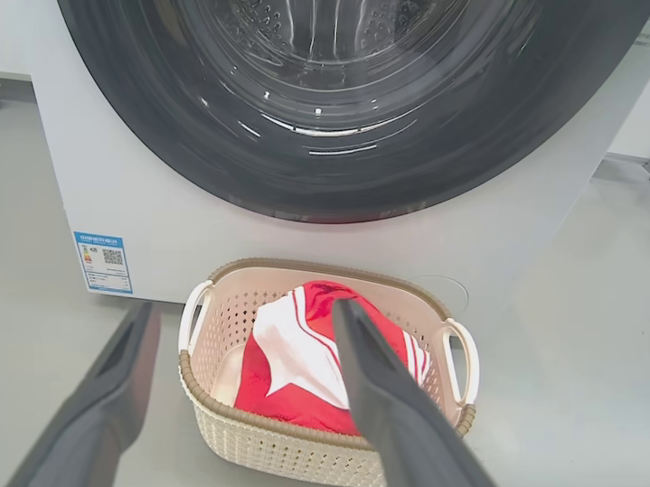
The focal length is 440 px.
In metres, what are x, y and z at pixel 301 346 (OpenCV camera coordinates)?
(-0.023, 0.102, 0.434)

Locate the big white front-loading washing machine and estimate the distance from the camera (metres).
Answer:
[202, 227], 0.527 metres

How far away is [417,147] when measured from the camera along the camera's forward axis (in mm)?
439

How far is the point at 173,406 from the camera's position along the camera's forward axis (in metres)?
0.481

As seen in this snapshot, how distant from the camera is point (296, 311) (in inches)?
17.96

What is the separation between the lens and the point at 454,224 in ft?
1.766

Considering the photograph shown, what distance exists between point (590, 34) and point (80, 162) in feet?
1.621

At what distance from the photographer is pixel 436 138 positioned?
1.428ft

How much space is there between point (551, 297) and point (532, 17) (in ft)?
2.144

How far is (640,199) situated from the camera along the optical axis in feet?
4.096

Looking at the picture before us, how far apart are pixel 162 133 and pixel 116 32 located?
9.8cm

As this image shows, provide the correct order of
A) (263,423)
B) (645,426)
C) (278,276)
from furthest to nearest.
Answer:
(645,426), (278,276), (263,423)

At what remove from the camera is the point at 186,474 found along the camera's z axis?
1.417 feet

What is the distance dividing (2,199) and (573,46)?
0.760m

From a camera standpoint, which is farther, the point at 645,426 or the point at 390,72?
the point at 645,426

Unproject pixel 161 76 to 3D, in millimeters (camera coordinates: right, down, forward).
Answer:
(-153, -159, 400)

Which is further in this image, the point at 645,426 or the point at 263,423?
the point at 645,426

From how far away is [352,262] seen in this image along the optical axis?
1.856ft
